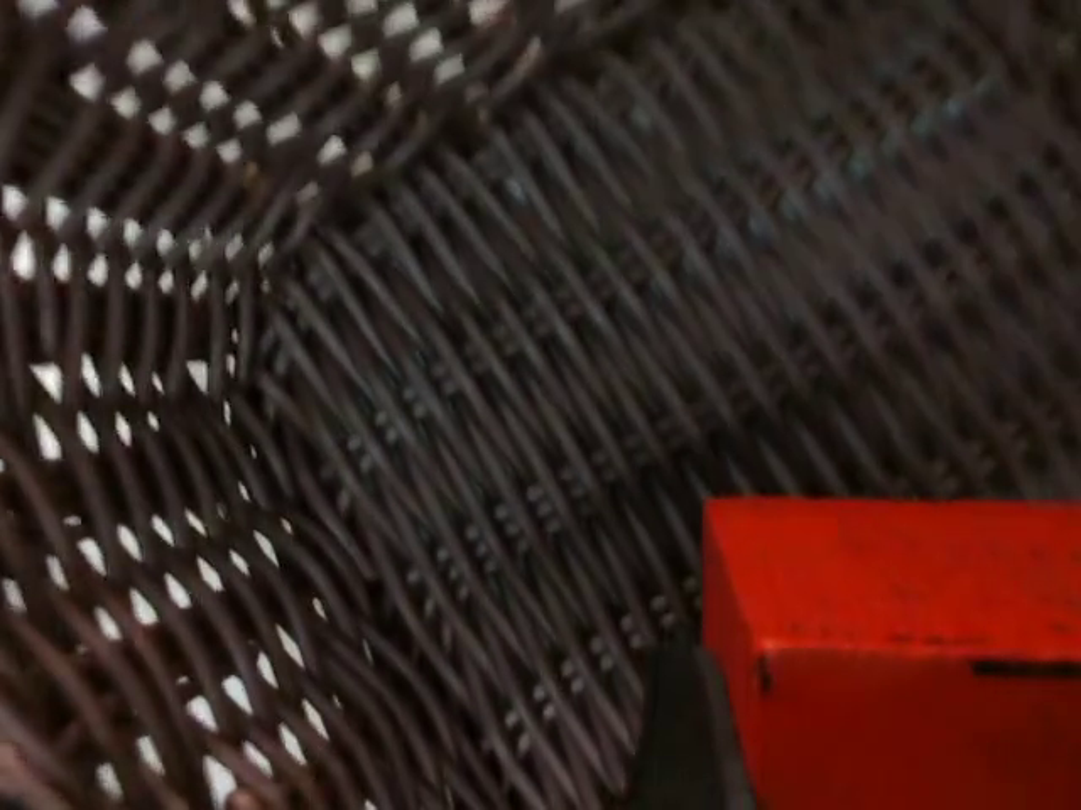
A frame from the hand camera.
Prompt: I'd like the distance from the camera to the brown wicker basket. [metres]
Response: Approximately 0.157 m.

